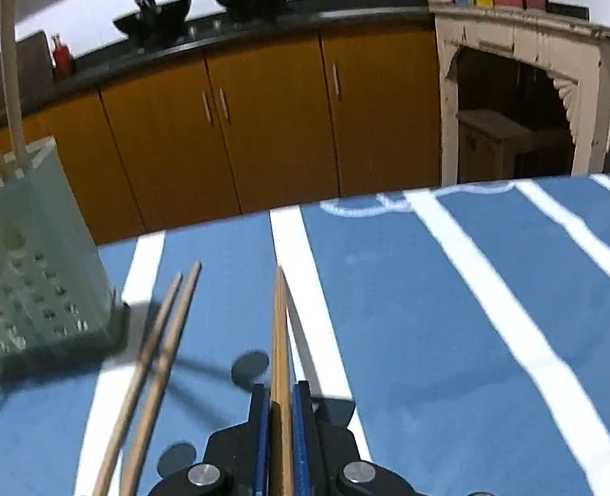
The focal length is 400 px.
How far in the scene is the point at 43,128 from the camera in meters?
1.188

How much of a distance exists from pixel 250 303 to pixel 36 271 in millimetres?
148

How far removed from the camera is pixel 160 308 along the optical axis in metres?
0.289

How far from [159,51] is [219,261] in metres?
1.167

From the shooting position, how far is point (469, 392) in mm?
197

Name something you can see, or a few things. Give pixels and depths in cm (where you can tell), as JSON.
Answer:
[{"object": "pale wooden stand", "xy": [574, 87], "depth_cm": 62.2}, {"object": "holder", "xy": [15, 261], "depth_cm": 19.6}, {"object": "single chopstick", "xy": [280, 315]}]

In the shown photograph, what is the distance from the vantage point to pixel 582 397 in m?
0.178

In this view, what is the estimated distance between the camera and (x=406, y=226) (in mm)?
341

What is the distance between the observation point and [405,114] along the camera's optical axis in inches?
54.51

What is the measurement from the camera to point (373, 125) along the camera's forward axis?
1397 millimetres

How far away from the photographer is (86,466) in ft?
0.582

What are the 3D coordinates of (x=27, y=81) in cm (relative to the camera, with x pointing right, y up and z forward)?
(-130.8, 85.6, 148.5)

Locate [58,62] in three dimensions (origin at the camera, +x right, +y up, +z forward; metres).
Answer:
(-1.120, 0.908, 1.477)

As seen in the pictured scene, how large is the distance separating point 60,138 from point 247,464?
150.9 centimetres

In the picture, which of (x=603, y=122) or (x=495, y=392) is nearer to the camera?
(x=495, y=392)

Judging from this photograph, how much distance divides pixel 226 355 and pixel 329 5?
1.821m

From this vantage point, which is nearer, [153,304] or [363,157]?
[153,304]

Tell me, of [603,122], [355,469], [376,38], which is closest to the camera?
[355,469]
